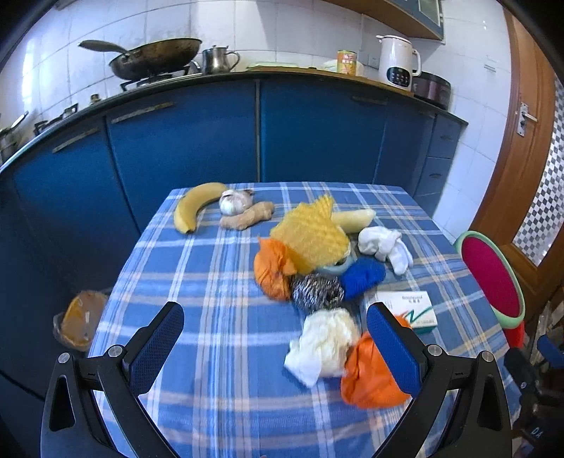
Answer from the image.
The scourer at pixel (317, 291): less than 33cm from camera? yes
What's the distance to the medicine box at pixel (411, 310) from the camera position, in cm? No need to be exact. 20
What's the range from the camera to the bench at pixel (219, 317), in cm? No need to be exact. 22
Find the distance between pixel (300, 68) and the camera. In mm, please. 439
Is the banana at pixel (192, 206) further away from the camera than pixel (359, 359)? yes
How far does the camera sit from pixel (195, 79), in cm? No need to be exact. 36
